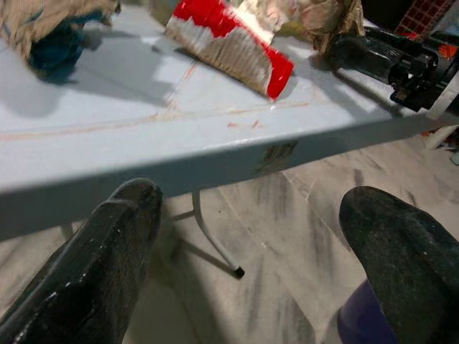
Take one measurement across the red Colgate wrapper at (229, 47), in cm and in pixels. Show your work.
Actual span ≈ 4.2 cm
Endpoints: (216, 67), (246, 24)
Apparent span = √((246 - 216)² + (67 - 24)²) = 52 px
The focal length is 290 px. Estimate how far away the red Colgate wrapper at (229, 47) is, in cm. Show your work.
Distance = focal length · actual span / apparent span = 290 · 4.2 / 52 = 23.4 cm
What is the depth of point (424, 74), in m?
0.243
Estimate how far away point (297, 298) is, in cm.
94.8
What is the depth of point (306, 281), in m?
0.995
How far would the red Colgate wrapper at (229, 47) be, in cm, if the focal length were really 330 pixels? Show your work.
Distance = focal length · actual span / apparent span = 330 · 4.2 / 52 = 26.7 cm
